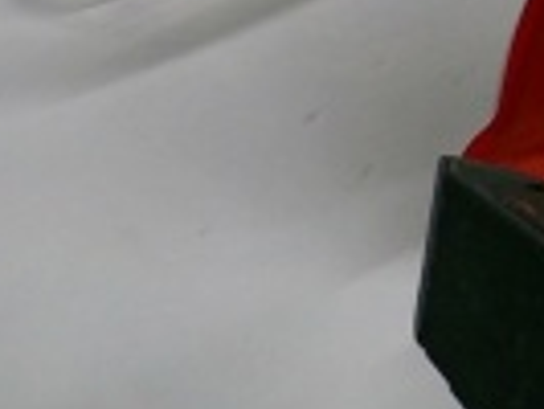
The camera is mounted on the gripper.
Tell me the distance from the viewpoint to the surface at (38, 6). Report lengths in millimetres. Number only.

255

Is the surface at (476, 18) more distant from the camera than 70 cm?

no

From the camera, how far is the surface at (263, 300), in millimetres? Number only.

209

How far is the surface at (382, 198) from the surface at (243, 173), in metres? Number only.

0.036

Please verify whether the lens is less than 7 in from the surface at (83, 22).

no

